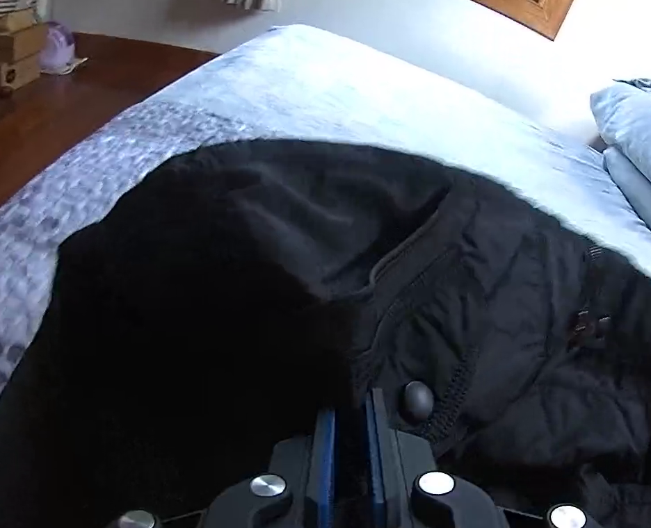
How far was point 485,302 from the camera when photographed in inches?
7.25

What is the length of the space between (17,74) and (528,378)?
220.9 cm

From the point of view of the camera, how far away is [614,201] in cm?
103.7

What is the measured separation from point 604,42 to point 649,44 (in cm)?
28.3

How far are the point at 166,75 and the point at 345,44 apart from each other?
1.093 meters

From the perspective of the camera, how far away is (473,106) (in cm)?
119.6

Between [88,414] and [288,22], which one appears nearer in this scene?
[88,414]

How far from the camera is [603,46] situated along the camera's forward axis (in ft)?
5.098

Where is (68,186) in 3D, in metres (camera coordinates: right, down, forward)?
(-0.286, -0.090, 0.410)

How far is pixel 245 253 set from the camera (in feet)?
0.396

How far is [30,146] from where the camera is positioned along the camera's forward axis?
124.7 cm

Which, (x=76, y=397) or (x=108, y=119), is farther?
(x=108, y=119)

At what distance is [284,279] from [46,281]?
295 millimetres

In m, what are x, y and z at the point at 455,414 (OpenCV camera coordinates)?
(0.051, 0.059, 0.156)

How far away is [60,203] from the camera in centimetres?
38.4

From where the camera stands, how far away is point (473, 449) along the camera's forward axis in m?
0.156

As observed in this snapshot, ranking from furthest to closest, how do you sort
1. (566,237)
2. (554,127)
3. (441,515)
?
(554,127) → (566,237) → (441,515)
